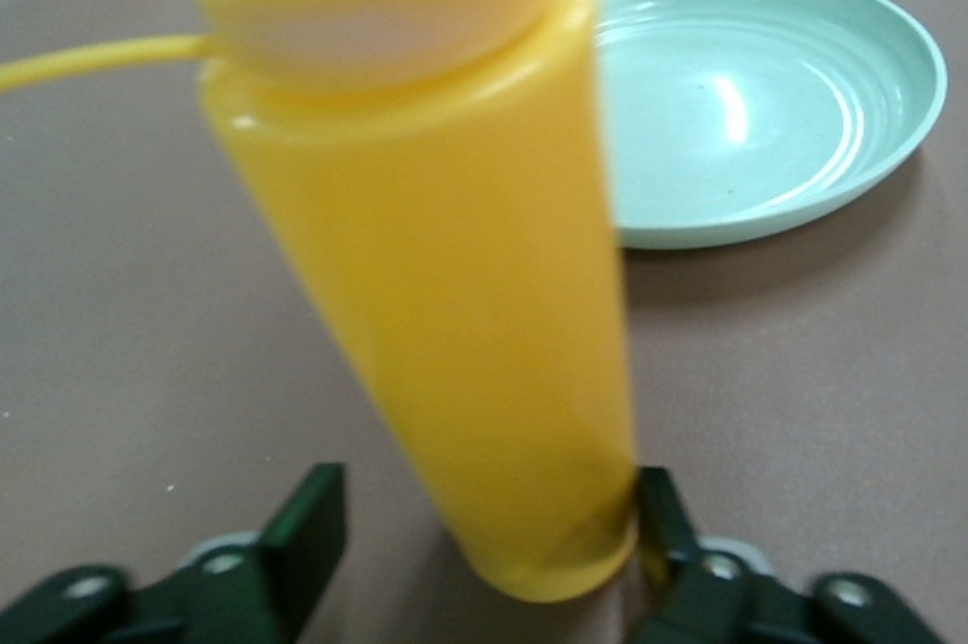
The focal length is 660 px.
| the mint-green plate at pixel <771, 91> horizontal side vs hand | right |
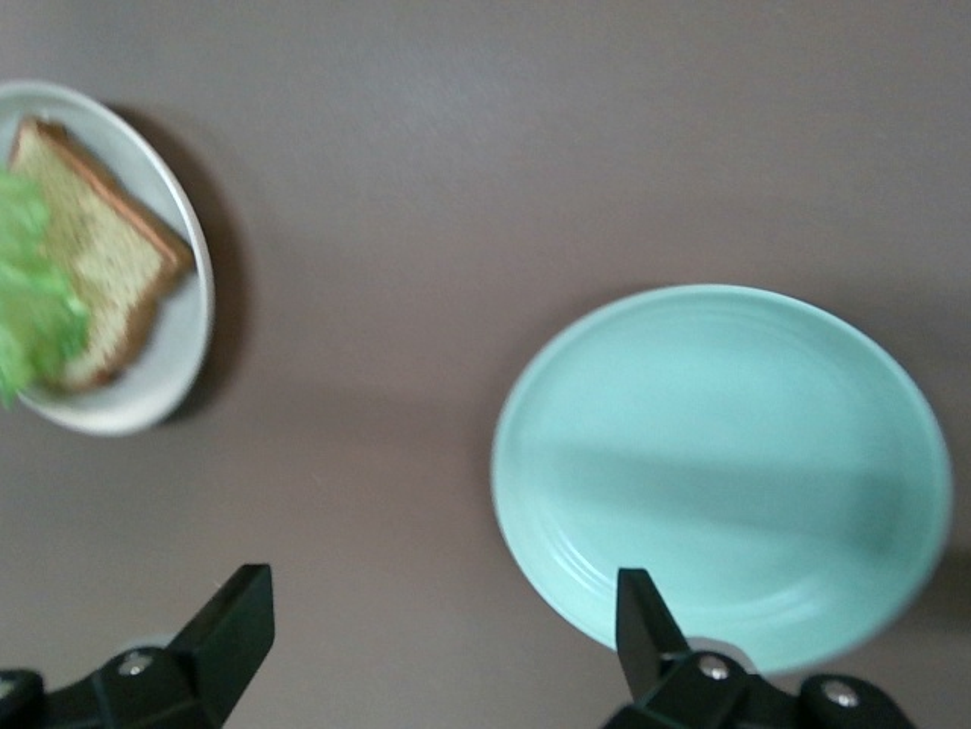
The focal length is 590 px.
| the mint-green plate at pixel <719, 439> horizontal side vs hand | right |
